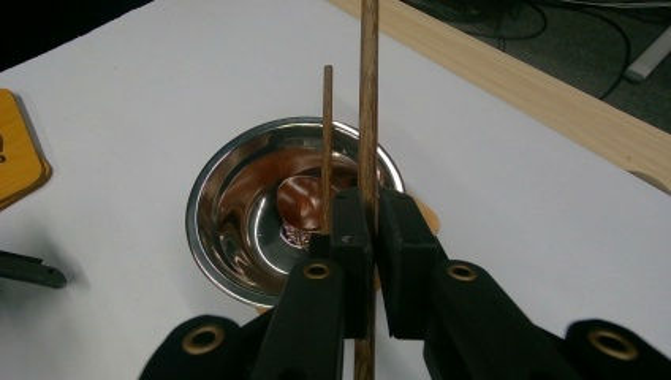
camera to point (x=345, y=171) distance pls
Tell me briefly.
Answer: From where the picture was taken, point (x=345, y=171) is about 25.7 cm away.
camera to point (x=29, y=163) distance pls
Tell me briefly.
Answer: From where the picture was taken, point (x=29, y=163) is about 29.1 cm away.
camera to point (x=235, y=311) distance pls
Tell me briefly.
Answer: From where the picture was taken, point (x=235, y=311) is about 23.1 cm away.
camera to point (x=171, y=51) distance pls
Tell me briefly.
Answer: From where the picture was taken, point (x=171, y=51) is about 37.7 cm away.
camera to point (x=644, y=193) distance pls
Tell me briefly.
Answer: From where the picture was taken, point (x=644, y=193) is about 26.8 cm away.
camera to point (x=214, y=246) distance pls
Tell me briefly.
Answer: From where the picture was taken, point (x=214, y=246) is about 21.3 cm away.
